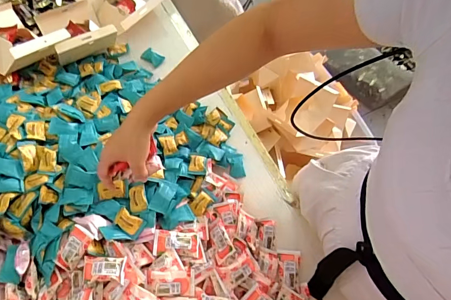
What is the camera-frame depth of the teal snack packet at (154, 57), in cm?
74.1
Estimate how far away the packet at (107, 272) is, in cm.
48.4
